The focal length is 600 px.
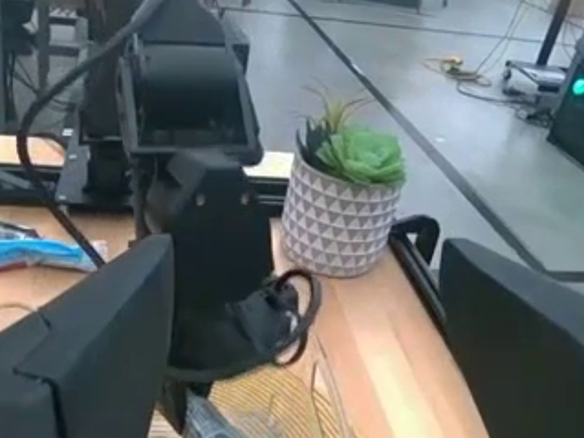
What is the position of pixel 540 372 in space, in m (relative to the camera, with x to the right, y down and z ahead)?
(0.032, 0.019, 0.079)

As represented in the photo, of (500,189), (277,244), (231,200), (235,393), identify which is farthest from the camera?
(500,189)

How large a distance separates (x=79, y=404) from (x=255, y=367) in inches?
12.11

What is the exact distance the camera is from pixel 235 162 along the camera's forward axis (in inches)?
12.25

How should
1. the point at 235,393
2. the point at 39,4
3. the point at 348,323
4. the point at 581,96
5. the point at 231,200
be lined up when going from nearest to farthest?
the point at 231,200 < the point at 235,393 < the point at 348,323 < the point at 39,4 < the point at 581,96

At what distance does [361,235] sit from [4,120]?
1664mm

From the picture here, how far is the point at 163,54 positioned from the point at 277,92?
3.259 m

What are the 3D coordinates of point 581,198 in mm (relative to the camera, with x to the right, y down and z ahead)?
(1464, -109, 3092)

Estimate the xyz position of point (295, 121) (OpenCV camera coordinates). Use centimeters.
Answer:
(1.4, -53.2, 319.9)

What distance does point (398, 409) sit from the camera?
55.9 centimetres

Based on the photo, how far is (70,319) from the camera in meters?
0.072

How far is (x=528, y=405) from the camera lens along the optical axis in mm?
82

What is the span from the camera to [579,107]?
3.543 m

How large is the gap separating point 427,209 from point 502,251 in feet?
1.205

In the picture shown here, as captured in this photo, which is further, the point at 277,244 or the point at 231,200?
the point at 277,244

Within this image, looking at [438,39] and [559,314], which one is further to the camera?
[438,39]

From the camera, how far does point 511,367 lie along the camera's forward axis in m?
0.085

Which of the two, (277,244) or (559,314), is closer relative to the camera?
(559,314)

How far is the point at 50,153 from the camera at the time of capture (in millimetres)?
811

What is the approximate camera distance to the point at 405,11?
223.52 inches

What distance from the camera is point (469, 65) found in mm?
4639

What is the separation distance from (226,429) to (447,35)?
534.7 centimetres

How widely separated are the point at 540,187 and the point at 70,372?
3338mm
